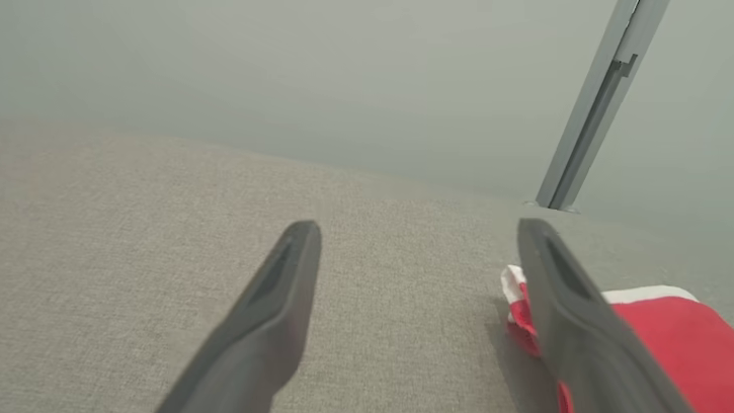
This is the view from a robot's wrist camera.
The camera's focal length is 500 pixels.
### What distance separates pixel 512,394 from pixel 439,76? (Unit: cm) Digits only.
51.8

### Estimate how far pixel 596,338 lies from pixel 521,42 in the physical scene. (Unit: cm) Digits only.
66.7

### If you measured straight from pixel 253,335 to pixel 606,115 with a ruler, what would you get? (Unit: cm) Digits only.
76.3

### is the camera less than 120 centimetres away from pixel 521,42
yes

